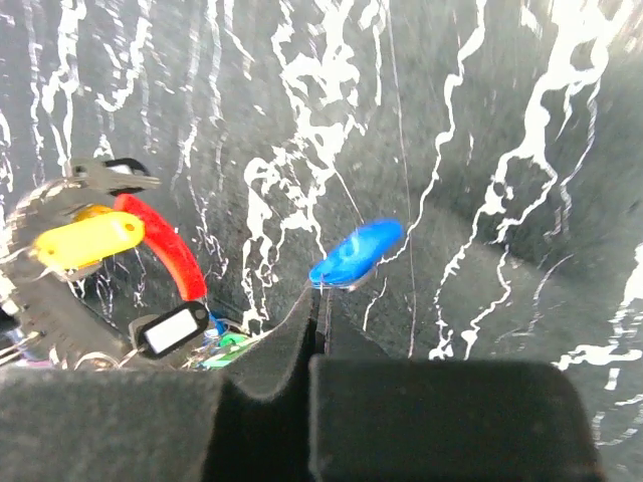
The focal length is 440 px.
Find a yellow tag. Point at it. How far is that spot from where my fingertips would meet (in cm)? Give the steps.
Where the fingertips would meet: pixel (321, 297), depth ≈ 14.9 cm
Yellow tag: pixel (75, 245), depth ≈ 21.2 cm
Forward = object depth - fingertip depth = 21.2 - 14.9 = 6.3 cm
Right of the fingertips ≈ -12.4 cm
Down from the fingertips ≈ -1.8 cm
Total distance = √(forward² + right² + down²) = √(6.3² + (-12.4)² + (-1.8)²) = 14.0 cm
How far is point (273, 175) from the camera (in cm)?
25.1
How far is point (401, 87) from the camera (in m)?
0.198
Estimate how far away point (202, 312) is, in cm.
27.5
